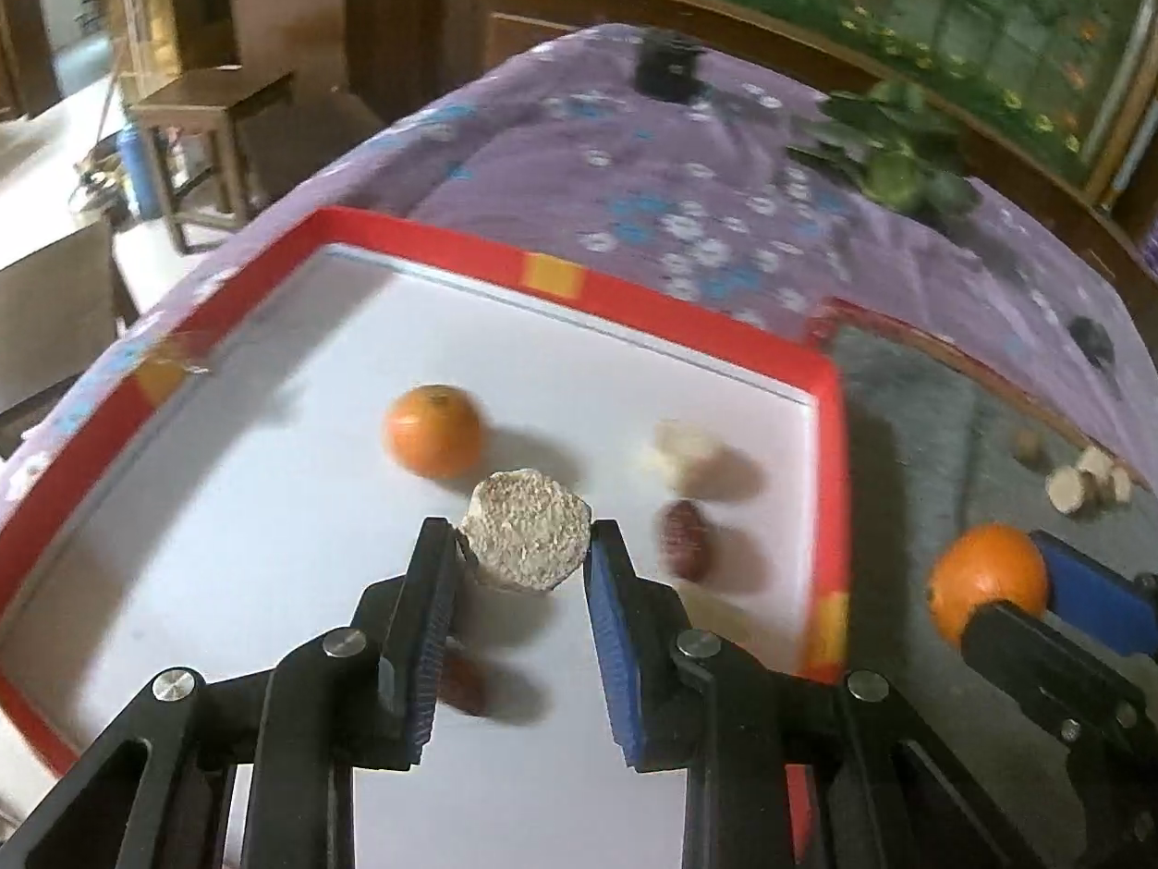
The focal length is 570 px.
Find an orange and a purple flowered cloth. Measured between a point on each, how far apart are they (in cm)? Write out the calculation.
Orange: at (433, 427), depth ≈ 18.0 cm
Purple flowered cloth: at (547, 155), depth ≈ 37.3 cm
Offset in the image plane ≈ 18.7 cm
Depth offset = 37.3 - 18.0 = 19.3 cm
Straight-line distance = √(offset in the image plane² + depth offset²) = √(18.7² + 19.3²) = 26.9 cm
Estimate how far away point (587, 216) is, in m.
0.330
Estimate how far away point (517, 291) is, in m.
0.264
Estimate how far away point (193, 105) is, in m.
1.031
